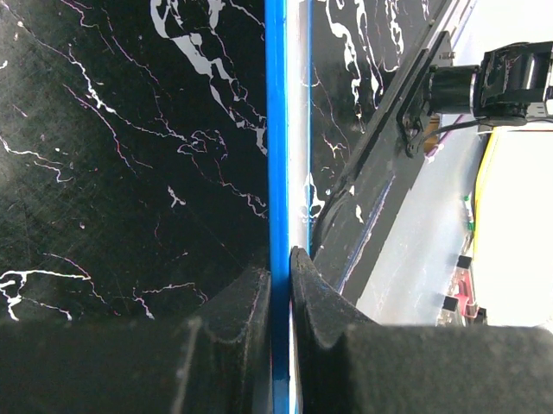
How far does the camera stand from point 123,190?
19.6 cm

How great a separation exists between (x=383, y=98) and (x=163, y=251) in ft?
1.014

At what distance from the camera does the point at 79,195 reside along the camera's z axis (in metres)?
0.178

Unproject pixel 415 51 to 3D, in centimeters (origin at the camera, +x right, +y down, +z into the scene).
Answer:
(17.7, -19.8, 47.0)

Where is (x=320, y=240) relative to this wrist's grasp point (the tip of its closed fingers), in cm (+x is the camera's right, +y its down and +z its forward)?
(4.2, 1.3, 21.1)

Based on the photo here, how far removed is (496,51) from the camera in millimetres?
431

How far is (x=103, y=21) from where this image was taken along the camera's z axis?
0.175 meters

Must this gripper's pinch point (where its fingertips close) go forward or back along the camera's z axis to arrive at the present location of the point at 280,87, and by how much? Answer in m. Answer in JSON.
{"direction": "back", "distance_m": 0.044}

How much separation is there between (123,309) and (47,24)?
0.463 feet

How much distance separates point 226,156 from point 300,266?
148 mm

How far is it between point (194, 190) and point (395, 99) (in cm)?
31.1

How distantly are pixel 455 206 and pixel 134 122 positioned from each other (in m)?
0.703

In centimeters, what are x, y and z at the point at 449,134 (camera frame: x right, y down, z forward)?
(28.7, -11.9, 60.9)

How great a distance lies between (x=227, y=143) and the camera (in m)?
0.246

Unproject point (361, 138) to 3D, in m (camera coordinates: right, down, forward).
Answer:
(0.089, -0.072, 0.390)

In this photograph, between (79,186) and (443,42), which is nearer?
(79,186)

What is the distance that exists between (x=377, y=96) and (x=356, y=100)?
0.152ft

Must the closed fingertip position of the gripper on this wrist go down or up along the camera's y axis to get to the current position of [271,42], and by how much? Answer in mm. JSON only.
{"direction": "up", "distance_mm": 65}

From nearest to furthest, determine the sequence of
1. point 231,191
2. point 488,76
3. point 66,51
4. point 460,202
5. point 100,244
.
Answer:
1. point 66,51
2. point 100,244
3. point 231,191
4. point 488,76
5. point 460,202

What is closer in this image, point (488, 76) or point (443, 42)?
point (488, 76)

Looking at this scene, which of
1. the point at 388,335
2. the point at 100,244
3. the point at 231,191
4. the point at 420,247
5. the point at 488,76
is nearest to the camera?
the point at 388,335

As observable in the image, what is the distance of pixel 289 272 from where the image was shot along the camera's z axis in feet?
0.372

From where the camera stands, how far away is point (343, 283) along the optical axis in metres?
0.402

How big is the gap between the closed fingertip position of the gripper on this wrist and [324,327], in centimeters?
7.8

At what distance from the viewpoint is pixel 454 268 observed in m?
0.818

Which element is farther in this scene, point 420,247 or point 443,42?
point 420,247

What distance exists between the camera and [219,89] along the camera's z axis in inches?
9.24
